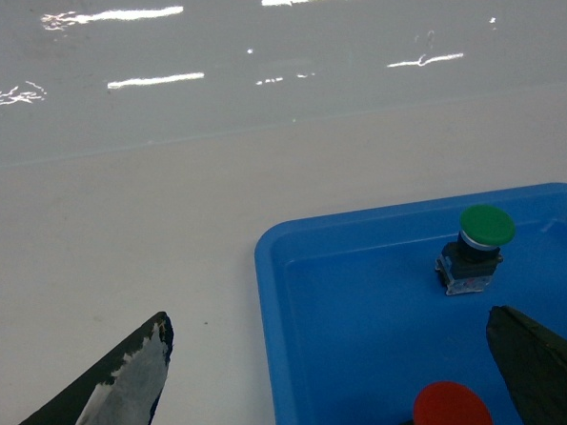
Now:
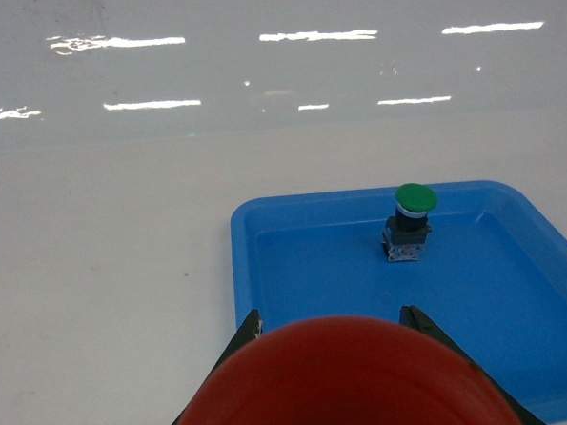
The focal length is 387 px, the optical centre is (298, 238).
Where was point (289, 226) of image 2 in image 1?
[323, 252]
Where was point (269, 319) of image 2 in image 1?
[309, 382]
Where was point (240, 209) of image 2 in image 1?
[265, 237]
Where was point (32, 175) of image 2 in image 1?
[21, 196]
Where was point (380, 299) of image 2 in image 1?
[442, 348]
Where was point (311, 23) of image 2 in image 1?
out of view
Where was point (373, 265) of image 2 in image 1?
[428, 300]
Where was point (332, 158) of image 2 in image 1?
[363, 156]
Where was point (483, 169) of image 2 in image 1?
[543, 160]
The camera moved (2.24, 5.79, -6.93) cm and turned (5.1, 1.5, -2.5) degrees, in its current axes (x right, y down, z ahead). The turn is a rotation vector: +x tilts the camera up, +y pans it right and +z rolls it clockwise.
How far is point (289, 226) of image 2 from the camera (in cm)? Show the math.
In image 1: (323, 252)
Lens distortion: small
Corrected for the turn = (323, 252) rotated by (-5.1, -1.5, 2.5) degrees = (312, 288)
Shift in y = 288 - 226 = 62 px
Pixels from centre = 288 - 238 = 50 px
Depth = (focal length · move down - pixels from centre · move ahead) / shift = (387 · 5.79 - 50 · (-6.93)) / 62 = (2240.73 - (-346.5)) / 62 = 2587.23 / 62 = 41.7 cm
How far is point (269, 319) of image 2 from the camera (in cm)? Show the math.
In image 1: (309, 382)
Lens distortion: small
Corrected for the turn = (309, 382) rotated by (-5.1, -1.5, 2.5) degrees = (292, 423)
Shift in y = 423 - 319 = 104 px
Pixels from centre = 423 - 238 = 185 px
Depth = (focal length · move down - pixels from centre · move ahead) / shift = (387 · 5.79 - 185 · (-6.93)) / 104 = (2240.73 - (-1282.05)) / 104 = 3522.78 / 104 = 33.9 cm
